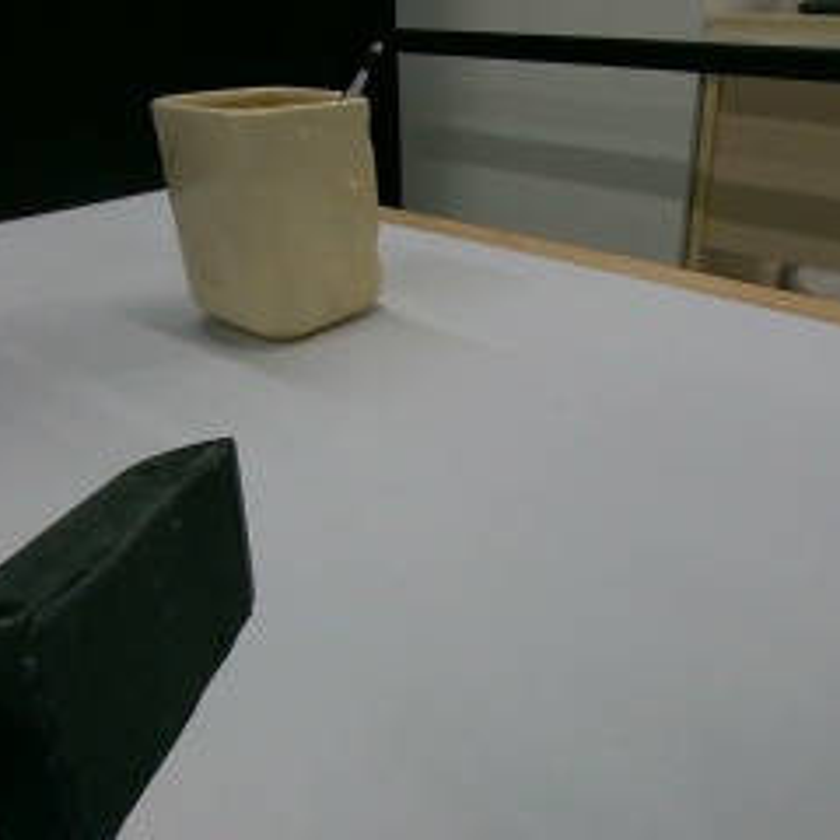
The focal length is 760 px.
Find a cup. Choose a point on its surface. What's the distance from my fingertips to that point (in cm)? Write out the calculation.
Where the fingertips would meet: pixel (590, 477), depth ~ 11.2 cm
Cup: pixel (267, 148), depth ~ 33.1 cm
Ahead = object depth - fingertip depth = 33.1 - 11.2 = 21.9 cm
Right of the fingertips ~ -12.3 cm
Down from the fingertips ~ -12.8 cm
Straight-line distance = sqrt(ahead**2 + right**2 + down**2) = sqrt(21.9**2 + (-12.3)**2 + (-12.8)**2) = 28.2 cm
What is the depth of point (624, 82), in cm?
147.0
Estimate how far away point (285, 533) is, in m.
0.25
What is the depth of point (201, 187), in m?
0.35
